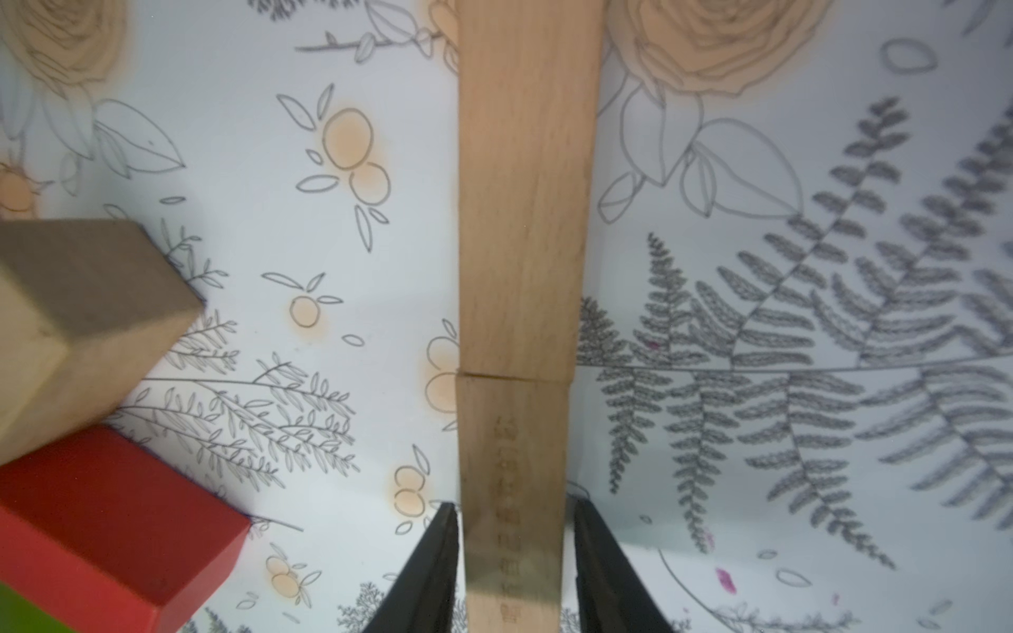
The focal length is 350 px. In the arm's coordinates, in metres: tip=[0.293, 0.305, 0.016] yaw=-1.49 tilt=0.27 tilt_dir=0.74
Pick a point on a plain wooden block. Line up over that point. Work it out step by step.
Plain wooden block: pixel (100, 306)
Going straight down, the gripper lands at: (513, 521)
Offset right in the image ≈ -0.091 m
Offset up in the image ≈ 0.055 m
Image right, in the arm's axes = (cos(yaw), sin(yaw)) = (cos(-1.49), sin(-1.49)) = (0.081, -0.997)
Image up, in the arm's axes = (-sin(yaw), cos(yaw)) = (0.997, 0.081)
Move = offset right × image right + offset up × image up = -0.091 × (0.081, -0.997) + 0.055 × (0.997, 0.081) = (0.047, 0.095) m
New position = tip + move = (0.293, 0.305) + (0.047, 0.095) = (0.340, 0.400) m
Length of the move = √(0.047² + 0.095²) = 0.106 m
Lined up to begin with (within 0.02 m)? 0.106 ≥ 0.02, so no
